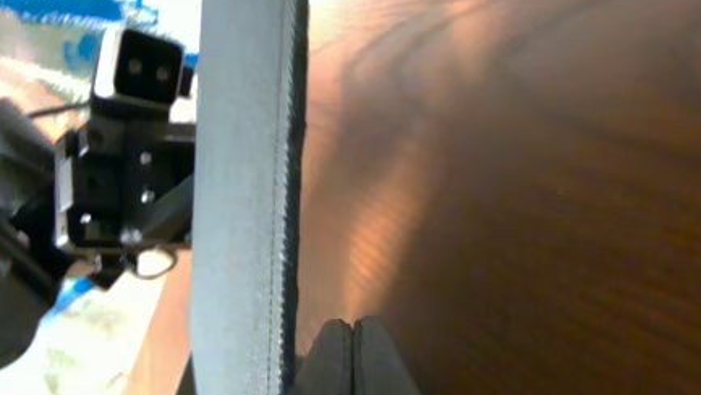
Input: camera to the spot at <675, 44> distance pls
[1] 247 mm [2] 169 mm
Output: [2] 169 mm
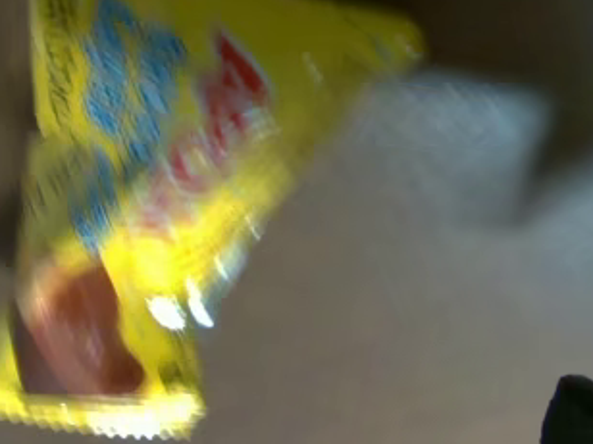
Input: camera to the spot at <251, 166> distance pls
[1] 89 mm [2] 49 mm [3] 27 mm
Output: [1] 89 mm
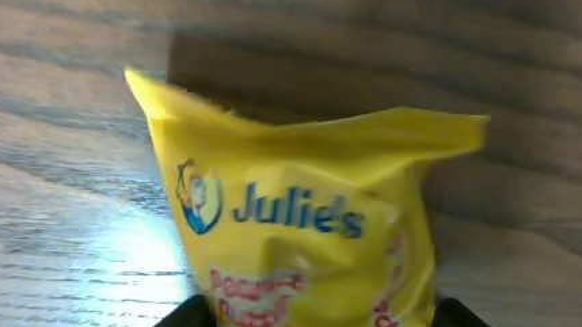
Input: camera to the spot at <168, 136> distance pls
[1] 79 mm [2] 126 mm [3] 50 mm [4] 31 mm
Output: [1] 79 mm
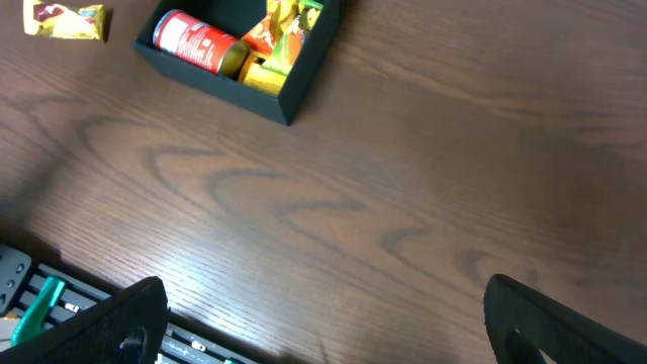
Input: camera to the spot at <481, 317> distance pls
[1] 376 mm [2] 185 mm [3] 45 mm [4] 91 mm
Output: [1] 376 mm
